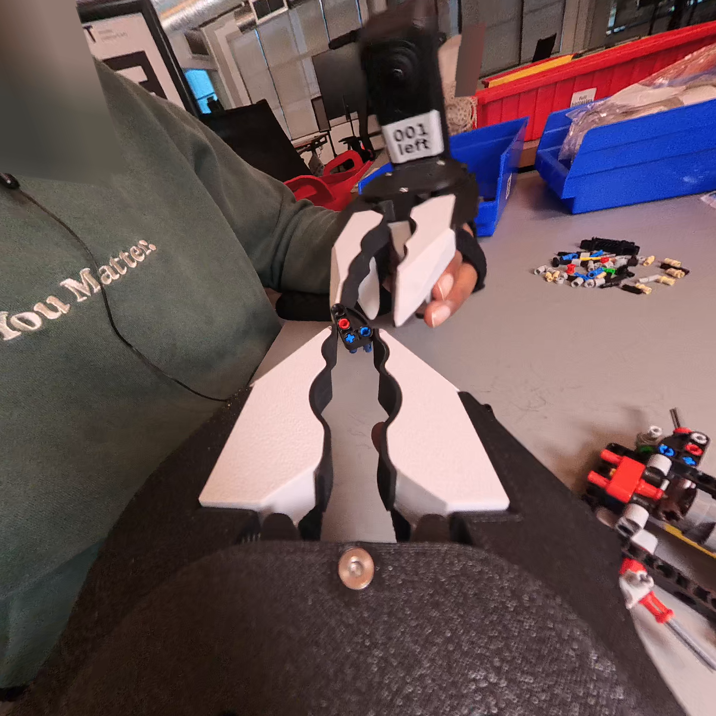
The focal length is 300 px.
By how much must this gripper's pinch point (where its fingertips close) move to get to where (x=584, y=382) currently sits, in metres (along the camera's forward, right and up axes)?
(0.065, 0.164, -0.032)

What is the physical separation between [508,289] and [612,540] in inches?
9.97

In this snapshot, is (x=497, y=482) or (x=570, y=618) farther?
(x=497, y=482)

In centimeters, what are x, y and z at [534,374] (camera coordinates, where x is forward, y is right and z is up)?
(23.4, 13.7, -1.3)

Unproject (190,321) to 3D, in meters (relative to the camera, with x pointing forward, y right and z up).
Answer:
(0.266, -0.148, 0.032)

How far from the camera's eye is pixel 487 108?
63.1 cm

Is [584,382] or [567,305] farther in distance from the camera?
[567,305]

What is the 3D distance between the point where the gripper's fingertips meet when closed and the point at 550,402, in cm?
15.5

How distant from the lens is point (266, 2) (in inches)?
195.02

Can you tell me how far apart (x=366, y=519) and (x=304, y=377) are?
0.420 ft

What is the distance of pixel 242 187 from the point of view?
367 mm

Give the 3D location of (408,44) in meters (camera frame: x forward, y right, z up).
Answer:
(0.167, 0.028, 0.174)

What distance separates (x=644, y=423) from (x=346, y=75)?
241.86 inches

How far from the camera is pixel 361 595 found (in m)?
0.047

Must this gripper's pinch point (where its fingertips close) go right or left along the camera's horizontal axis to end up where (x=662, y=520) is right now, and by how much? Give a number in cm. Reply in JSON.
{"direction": "right", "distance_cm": 14.2}

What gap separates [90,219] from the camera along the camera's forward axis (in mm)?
216

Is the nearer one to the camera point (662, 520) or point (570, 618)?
point (570, 618)

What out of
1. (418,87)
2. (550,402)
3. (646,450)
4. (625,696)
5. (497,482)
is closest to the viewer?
(625,696)

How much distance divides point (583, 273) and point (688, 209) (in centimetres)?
18.7

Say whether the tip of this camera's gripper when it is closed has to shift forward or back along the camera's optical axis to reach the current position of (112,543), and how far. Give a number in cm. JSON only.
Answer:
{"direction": "back", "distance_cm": 9.5}

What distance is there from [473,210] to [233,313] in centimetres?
24.3

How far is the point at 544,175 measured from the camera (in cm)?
48.5

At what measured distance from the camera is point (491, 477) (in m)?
0.068

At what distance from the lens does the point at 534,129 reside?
0.637 metres

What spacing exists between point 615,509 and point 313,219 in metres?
0.402

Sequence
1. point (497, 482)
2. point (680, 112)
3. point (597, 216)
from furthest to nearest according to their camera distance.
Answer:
1. point (597, 216)
2. point (680, 112)
3. point (497, 482)

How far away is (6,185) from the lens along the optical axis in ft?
0.607
